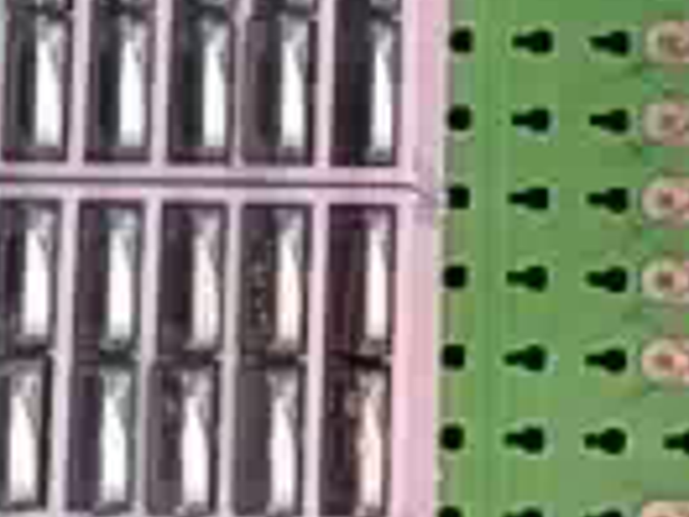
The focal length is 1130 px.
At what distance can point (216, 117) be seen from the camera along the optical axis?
0.571 metres

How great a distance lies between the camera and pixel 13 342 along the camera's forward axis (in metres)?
0.591

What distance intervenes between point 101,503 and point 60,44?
227 millimetres

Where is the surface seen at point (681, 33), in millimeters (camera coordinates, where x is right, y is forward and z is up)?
(211, 681, 141)

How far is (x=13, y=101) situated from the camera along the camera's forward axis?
0.599 m

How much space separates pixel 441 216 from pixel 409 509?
0.601ft

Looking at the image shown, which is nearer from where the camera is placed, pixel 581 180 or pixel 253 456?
pixel 253 456

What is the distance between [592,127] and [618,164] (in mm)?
28

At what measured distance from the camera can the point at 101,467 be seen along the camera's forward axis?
0.578 metres

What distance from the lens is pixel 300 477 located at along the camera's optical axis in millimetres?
556

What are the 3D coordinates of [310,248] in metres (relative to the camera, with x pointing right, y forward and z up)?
(-0.014, 0.559, 0.006)

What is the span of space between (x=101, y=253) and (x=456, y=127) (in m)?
0.248

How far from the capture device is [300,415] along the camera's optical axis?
1.829 feet

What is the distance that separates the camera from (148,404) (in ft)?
1.882

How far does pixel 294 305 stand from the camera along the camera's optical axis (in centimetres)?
55.9

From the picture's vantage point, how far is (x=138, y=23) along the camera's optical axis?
0.585 metres

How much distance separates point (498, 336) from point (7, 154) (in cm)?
29.8

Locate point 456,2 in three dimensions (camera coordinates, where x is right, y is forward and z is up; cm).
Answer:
(7.2, 71.0, 16.3)
